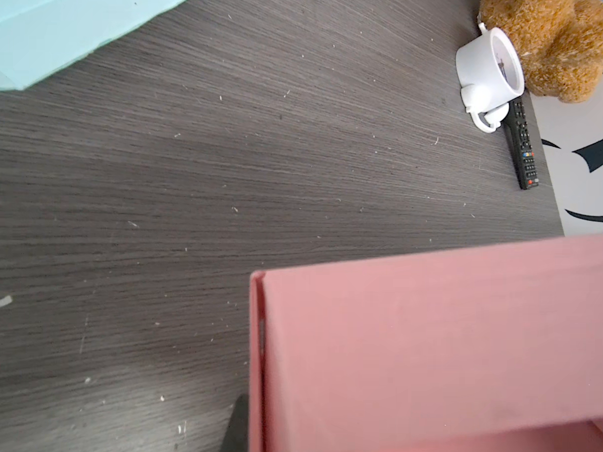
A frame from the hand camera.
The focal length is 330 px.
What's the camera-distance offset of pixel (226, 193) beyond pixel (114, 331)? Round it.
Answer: ~6 cm
